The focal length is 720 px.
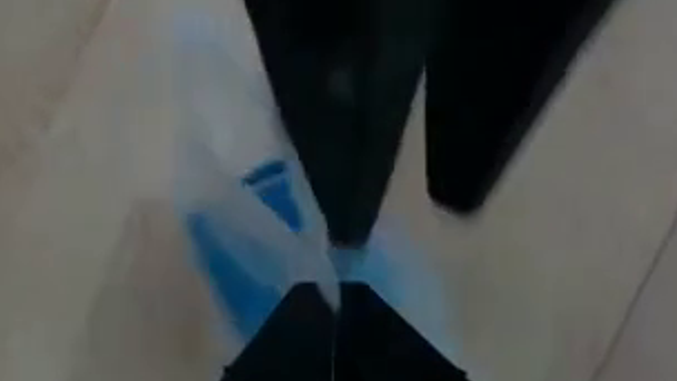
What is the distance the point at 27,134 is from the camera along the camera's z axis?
0.932 ft

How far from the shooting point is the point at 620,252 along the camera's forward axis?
309 mm

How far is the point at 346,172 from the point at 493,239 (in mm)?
185

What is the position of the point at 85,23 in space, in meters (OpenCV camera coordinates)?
(-0.112, -0.074, 0.308)

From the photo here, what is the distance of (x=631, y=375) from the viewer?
28.9cm

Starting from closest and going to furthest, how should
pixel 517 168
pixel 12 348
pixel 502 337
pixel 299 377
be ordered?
pixel 299 377, pixel 12 348, pixel 502 337, pixel 517 168

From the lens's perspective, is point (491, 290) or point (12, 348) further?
point (491, 290)

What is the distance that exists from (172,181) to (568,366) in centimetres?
16.9

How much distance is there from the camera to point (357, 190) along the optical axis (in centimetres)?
12.9

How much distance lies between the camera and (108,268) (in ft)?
0.883

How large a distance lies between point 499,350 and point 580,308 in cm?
3.8

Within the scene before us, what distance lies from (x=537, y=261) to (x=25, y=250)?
0.202m

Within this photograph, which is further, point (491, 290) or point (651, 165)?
point (651, 165)

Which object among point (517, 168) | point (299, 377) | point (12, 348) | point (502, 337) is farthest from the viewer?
point (517, 168)

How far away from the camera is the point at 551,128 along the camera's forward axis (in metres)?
0.327

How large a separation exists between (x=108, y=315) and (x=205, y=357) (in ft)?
0.131

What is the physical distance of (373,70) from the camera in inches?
4.63

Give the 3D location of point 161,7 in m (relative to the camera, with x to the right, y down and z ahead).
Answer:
(-0.080, -0.082, 0.318)

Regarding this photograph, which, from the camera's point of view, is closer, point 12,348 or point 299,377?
point 299,377

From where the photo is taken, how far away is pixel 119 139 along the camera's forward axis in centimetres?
29.0

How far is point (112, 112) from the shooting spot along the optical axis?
0.966ft

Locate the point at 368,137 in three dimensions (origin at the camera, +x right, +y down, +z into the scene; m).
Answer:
(0.005, -0.009, 0.124)
